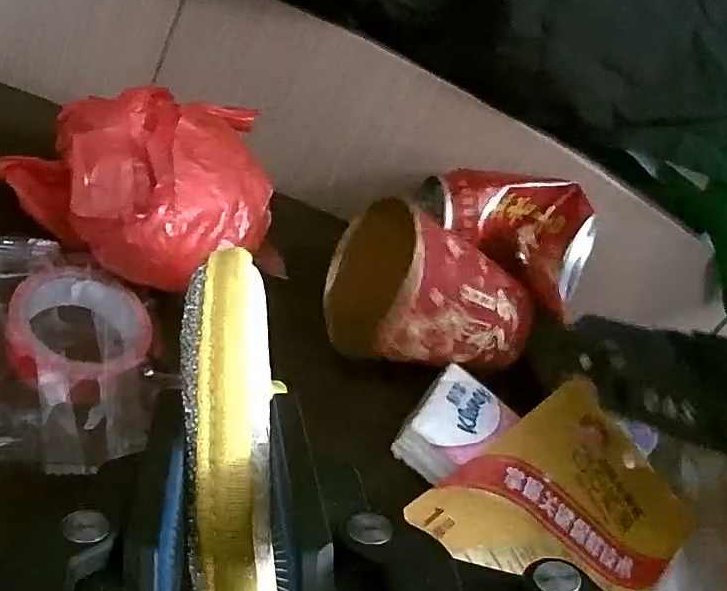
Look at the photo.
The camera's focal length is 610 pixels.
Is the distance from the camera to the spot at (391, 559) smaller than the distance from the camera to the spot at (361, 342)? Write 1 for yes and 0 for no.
1
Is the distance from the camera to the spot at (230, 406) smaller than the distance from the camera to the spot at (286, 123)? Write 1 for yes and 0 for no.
1
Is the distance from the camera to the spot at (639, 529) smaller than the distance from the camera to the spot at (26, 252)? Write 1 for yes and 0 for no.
0
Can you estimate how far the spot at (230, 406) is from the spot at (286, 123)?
24.7 centimetres
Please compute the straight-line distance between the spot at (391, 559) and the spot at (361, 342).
18.3 centimetres
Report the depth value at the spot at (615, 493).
24.0 centimetres
